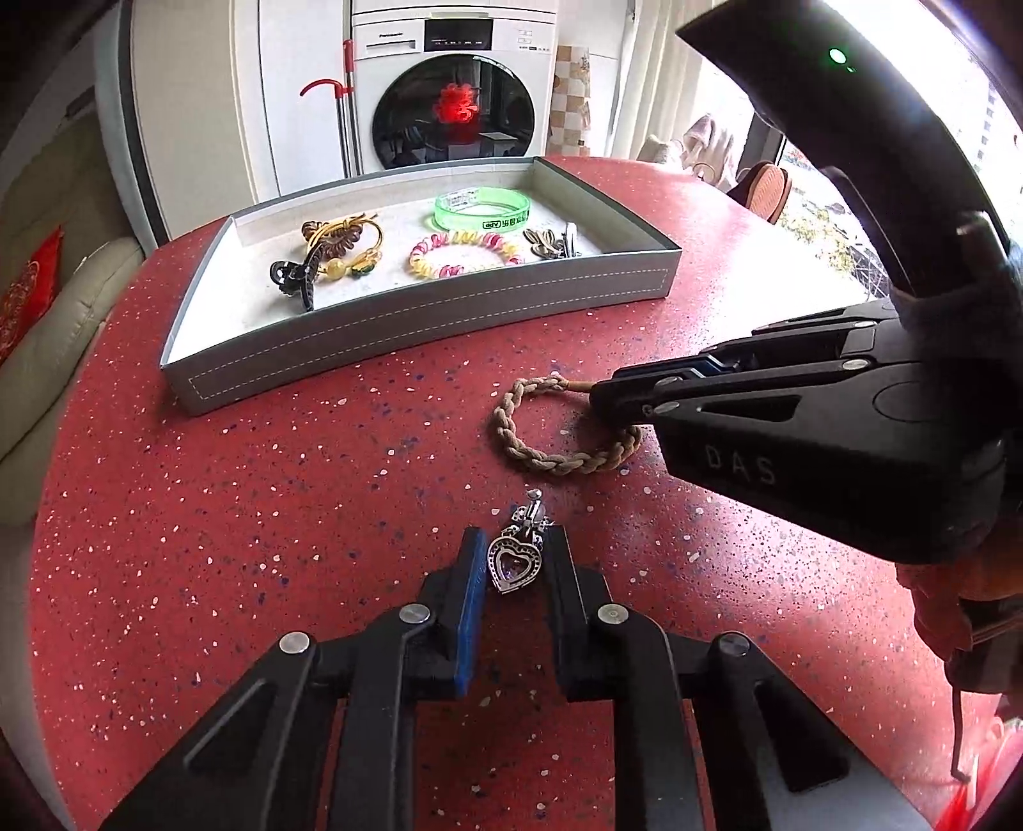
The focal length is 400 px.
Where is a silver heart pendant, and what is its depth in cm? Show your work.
Pixel: (513, 560)
Edges: (508, 536), (521, 587)
Apparent size = sqrt((521 - 508)**2 + (587 - 536)**2) = 53 px
Actual size ~ 1.8 cm
Distance from the camera = focal length * actual size / apparent size = 400 * 1.8 / 53 = 13.6 cm
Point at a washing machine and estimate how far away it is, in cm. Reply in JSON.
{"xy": [431, 105], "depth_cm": 82.5}
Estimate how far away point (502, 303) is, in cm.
18.9
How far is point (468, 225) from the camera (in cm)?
25.1
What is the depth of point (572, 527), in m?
0.139
